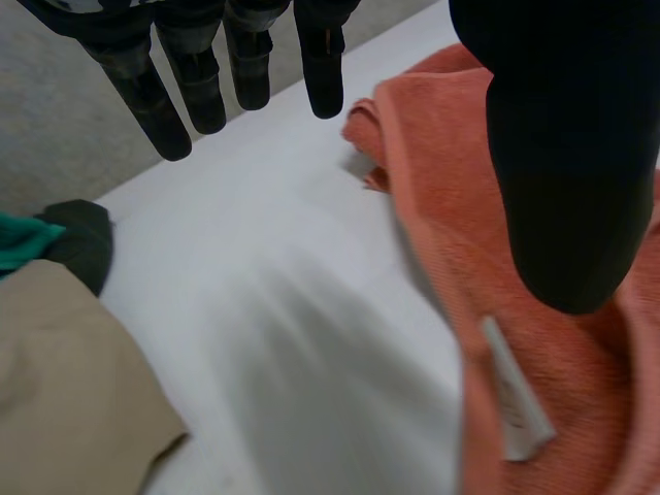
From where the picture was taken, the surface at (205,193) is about 49.0 cm away.
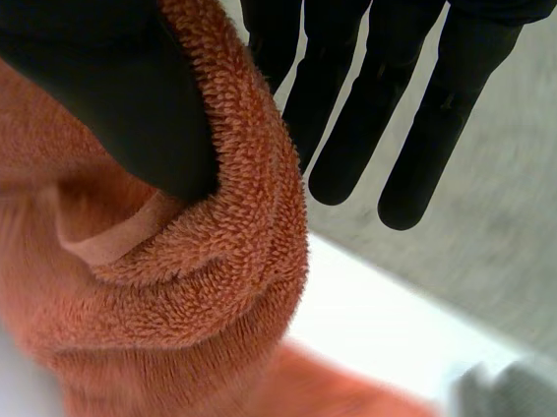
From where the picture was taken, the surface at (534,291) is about 60.9 cm away.
